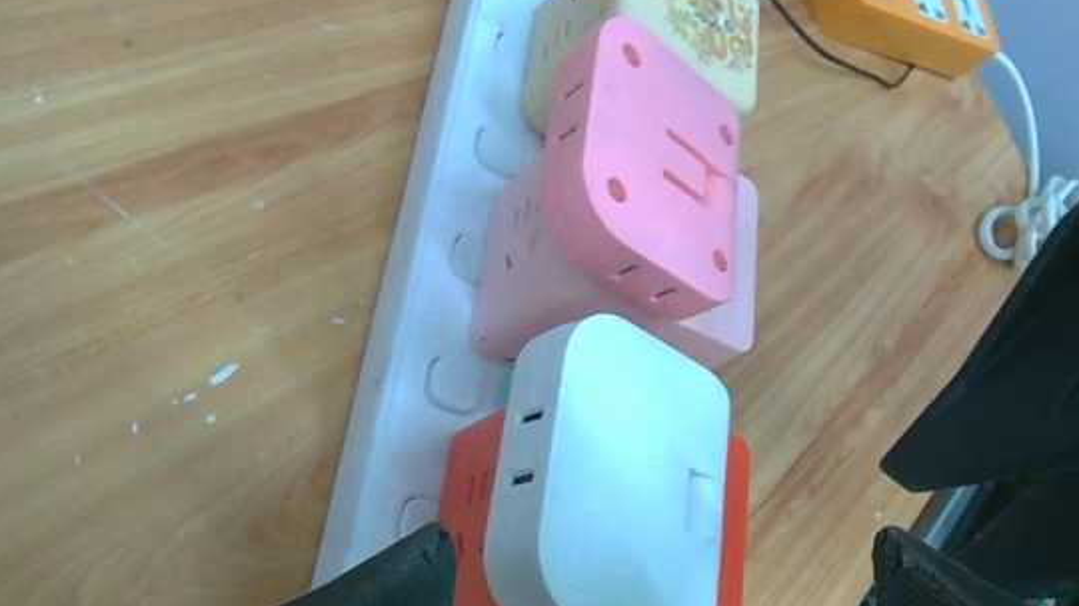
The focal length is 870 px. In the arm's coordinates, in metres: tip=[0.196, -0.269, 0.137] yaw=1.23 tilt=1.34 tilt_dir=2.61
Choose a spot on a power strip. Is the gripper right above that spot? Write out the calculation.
Power strip: pixel (432, 385)
Where the gripper would land: (597, 556)
Gap right in the picture ≈ -0.008 m
Gap up in the picture ≈ 0.060 m
Picture right, in the arm's axes = (cos(yaw), sin(yaw)) = (cos(1.23), sin(1.23)) = (0.334, 0.942)
Picture up, in the arm's axes = (-sin(yaw), cos(yaw)) = (-0.942, 0.334)
Move = gap right × picture right + gap up × picture up = -0.008 × (0.334, 0.942) + 0.060 × (-0.942, 0.334) = (-0.059, 0.013) m
New position = tip + move = (0.196, -0.269) + (-0.059, 0.013) = (0.137, -0.256) m
Distance to move = √((-0.059)² + 0.013²) = 0.060 m
Lined up (within 0.02 m)? 0.060 ≥ 0.02, so no
